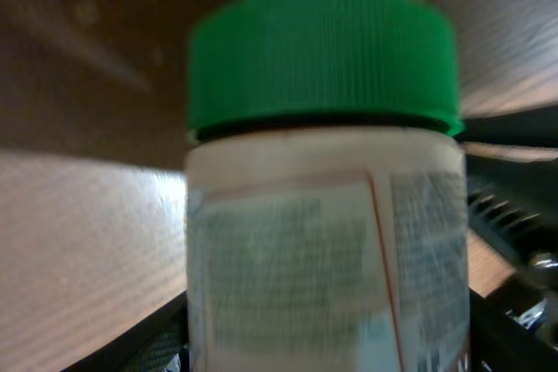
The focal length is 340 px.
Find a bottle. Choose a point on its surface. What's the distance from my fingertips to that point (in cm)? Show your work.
Where the fingertips would meet: pixel (319, 305), depth ~ 9.5 cm
Bottle: pixel (328, 290), depth ~ 5.6 cm
Ahead = object depth - fingertip depth = 5.6 - 9.5 = -3.9 cm
Right of the fingertips ~ 0.2 cm
Down from the fingertips ~ -1.6 cm
Straight-line distance = sqrt(ahead**2 + right**2 + down**2) = sqrt((-3.9)**2 + 0.2**2 + (-1.6)**2) = 4.2 cm
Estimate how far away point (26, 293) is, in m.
0.116
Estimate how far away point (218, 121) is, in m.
0.062
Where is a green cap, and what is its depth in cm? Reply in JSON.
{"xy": [293, 57], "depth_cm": 5.7}
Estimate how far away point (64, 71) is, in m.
0.087
